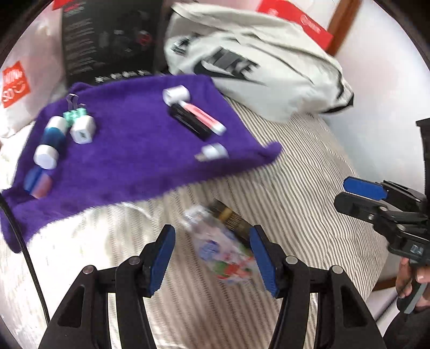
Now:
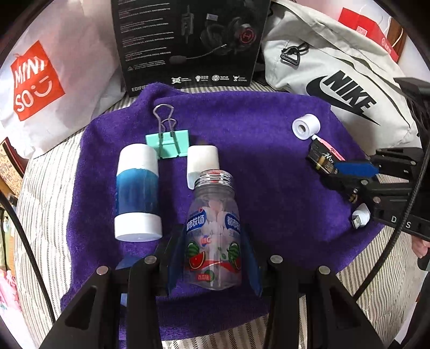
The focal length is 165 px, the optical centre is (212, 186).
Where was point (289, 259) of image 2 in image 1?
hidden
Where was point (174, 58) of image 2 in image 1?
[96, 64]
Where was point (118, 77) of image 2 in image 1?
[64, 81]
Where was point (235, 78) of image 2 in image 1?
[140, 72]
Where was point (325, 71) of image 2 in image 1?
[207, 51]
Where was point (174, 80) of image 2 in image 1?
[96, 78]
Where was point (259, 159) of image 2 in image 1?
[126, 121]
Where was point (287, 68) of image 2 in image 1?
[179, 57]
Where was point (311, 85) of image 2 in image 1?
[198, 66]
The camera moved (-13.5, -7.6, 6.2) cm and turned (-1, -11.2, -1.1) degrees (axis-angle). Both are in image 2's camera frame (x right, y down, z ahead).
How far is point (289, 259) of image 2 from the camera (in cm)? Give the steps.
In image 1: hidden, so can't triangulate
Estimated depth ≈ 12.3 cm
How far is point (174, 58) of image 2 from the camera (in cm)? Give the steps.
In image 1: (96, 64)
Lens distortion: too large to triangulate
Estimated depth ≈ 17.9 cm
